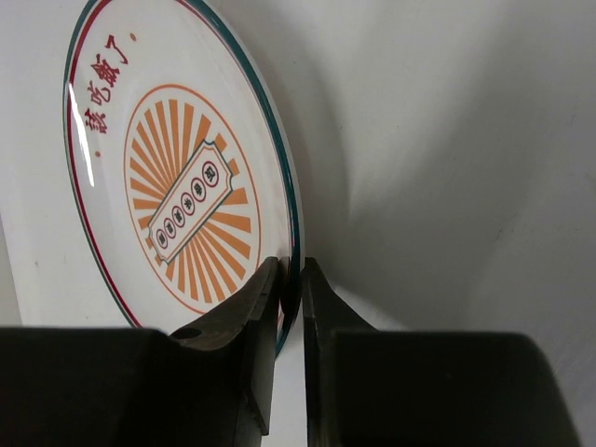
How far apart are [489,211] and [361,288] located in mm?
55

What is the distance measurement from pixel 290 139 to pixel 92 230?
0.609 ft

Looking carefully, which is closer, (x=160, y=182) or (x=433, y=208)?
(x=433, y=208)

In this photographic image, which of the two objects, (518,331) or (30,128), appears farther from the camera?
(30,128)

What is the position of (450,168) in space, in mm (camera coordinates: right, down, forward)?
(43, -16, 108)

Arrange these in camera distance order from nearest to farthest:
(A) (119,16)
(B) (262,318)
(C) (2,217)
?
(B) (262,318)
(A) (119,16)
(C) (2,217)

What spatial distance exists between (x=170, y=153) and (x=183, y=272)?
0.215ft

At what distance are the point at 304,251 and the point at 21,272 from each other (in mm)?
571

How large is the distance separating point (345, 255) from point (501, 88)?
7.5 centimetres

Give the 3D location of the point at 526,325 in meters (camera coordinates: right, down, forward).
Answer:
(0.064, 0.030, 0.104)

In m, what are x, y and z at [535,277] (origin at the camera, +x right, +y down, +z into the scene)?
(0.064, 0.016, 0.100)

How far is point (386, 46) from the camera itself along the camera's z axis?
0.365 feet

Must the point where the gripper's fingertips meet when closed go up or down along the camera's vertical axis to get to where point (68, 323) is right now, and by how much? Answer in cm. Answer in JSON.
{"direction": "down", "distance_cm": 10.2}

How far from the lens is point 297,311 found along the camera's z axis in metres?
0.15

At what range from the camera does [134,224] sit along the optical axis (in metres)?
0.23

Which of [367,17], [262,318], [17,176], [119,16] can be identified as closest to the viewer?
[262,318]

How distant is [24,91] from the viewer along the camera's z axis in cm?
33.5

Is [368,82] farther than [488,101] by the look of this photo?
Yes

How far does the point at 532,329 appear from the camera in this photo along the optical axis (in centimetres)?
10.4

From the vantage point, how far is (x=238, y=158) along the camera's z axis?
15.6 cm

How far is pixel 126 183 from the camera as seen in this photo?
223 millimetres

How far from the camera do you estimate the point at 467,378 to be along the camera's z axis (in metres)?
0.03

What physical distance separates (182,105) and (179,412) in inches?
6.14

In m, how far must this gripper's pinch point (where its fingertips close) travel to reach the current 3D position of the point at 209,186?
0.06

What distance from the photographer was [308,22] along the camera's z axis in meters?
0.13

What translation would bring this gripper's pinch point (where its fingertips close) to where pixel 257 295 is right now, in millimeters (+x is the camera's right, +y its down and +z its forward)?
(-8, 2, -48)

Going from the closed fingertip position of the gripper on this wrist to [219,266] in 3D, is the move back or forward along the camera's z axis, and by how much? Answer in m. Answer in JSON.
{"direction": "forward", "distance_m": 0.033}
